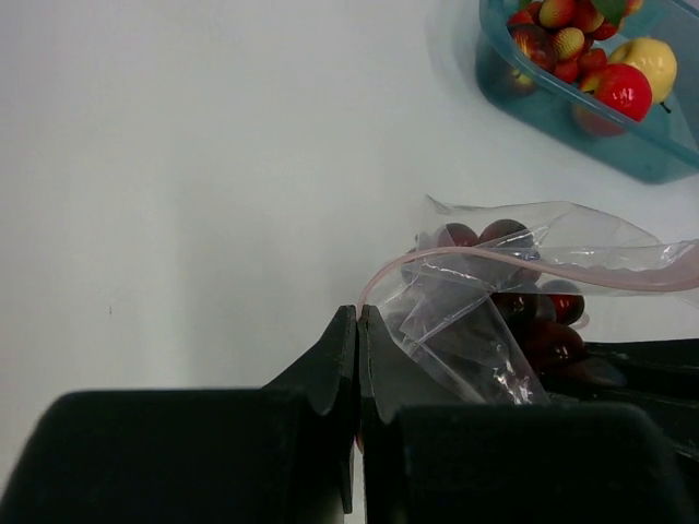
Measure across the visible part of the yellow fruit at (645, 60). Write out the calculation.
True size ≈ 7.8 cm
Endpoints: (626, 43), (673, 85)
Size in the image = √((673 - 626)² + (85 - 43)²) = 63 px
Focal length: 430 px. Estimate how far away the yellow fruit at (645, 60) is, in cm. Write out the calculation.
Depth = focal length · true size / size in the image = 430 · 7.8 / 63 = 53.2 cm
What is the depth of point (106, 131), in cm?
36.4
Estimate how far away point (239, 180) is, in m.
0.386
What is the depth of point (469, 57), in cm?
52.3
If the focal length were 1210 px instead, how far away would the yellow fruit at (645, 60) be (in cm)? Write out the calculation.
Depth = focal length · true size / size in the image = 1210 · 7.8 / 63 = 149.8 cm
